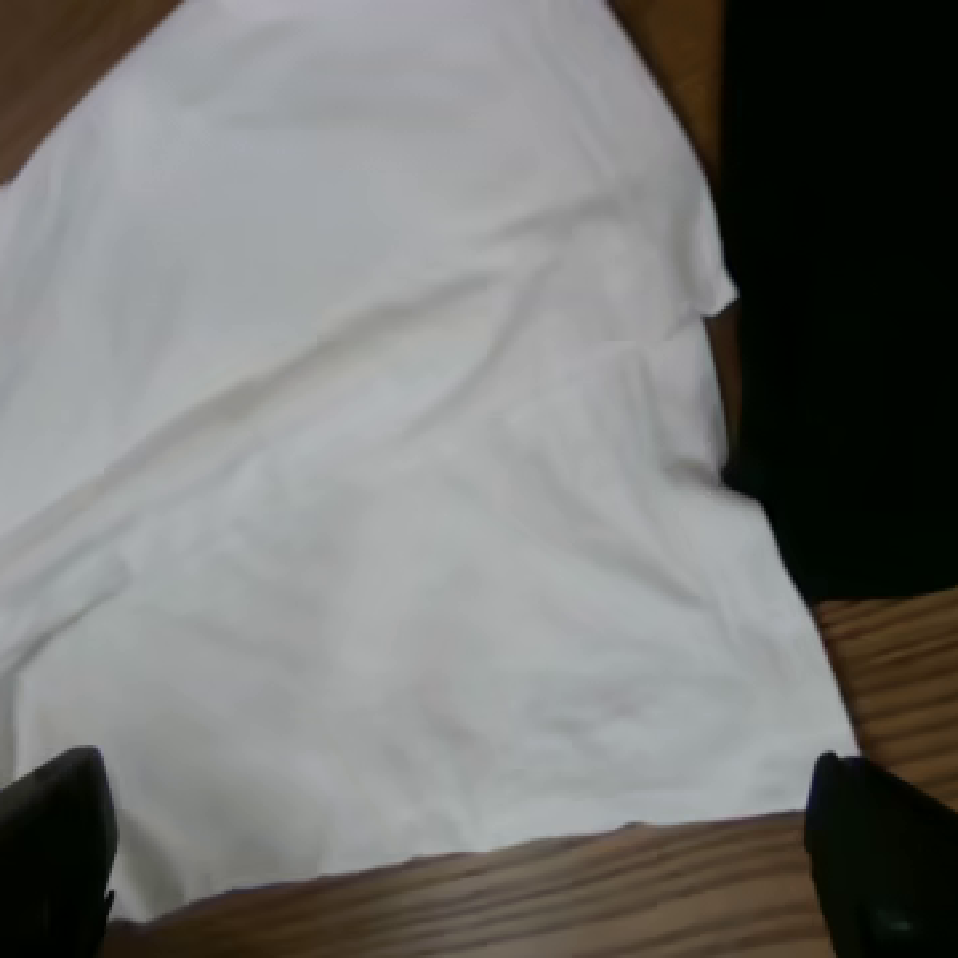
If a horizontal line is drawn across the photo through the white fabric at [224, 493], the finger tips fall below it.
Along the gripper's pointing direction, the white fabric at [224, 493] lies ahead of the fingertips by 22.6 centimetres.
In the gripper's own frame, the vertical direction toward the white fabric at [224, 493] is down.
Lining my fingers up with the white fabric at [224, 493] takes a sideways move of 9.9 centimetres to the left.
